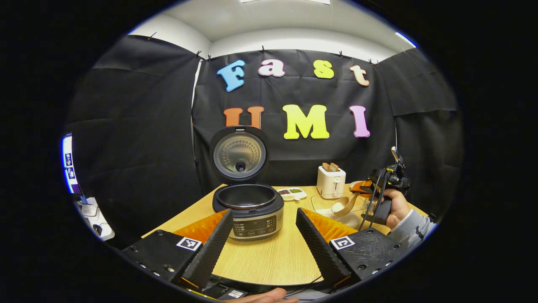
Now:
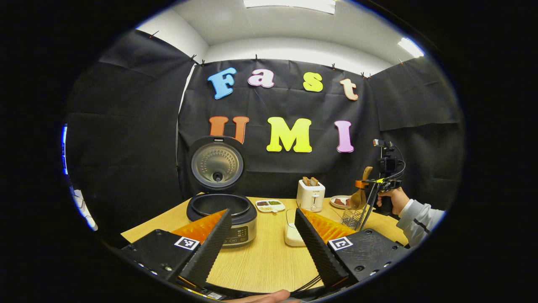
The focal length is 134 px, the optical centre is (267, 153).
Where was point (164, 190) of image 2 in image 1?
[181, 184]
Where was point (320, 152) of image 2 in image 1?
[338, 137]
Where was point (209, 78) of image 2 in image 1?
[218, 72]
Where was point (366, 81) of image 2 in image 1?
[375, 67]
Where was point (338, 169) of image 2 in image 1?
[357, 154]
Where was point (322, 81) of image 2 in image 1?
[332, 68]
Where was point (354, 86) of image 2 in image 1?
[363, 72]
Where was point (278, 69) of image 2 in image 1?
[286, 59]
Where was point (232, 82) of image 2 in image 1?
[242, 74]
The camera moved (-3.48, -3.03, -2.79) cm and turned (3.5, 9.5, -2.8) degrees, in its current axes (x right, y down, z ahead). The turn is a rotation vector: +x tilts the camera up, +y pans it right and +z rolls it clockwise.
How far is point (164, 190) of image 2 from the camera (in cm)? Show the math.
Same point in image 1: (181, 184)
Lens distortion: too large to triangulate
Depth: about 73.1 cm
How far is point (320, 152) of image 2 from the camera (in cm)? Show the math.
Same point in image 1: (338, 137)
Lens distortion: too large to triangulate
Depth: about 95.9 cm
